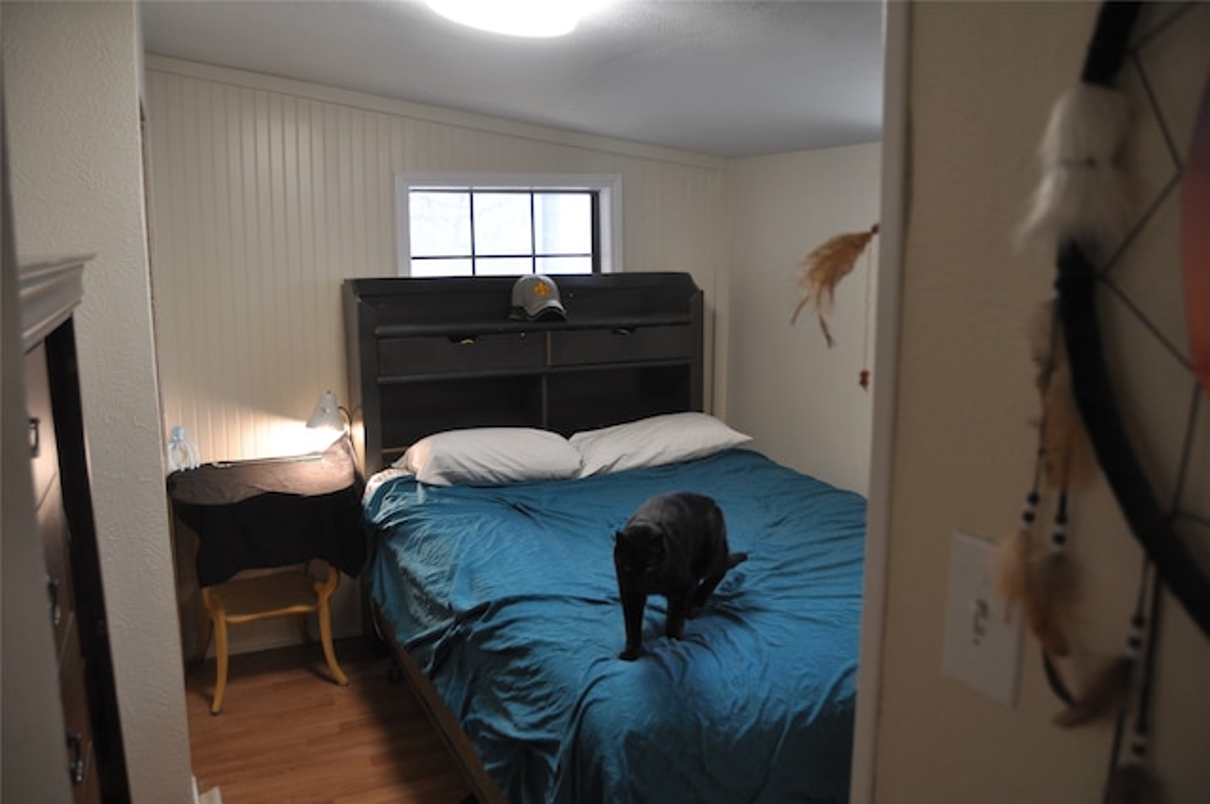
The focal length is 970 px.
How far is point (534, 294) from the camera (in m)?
4.13
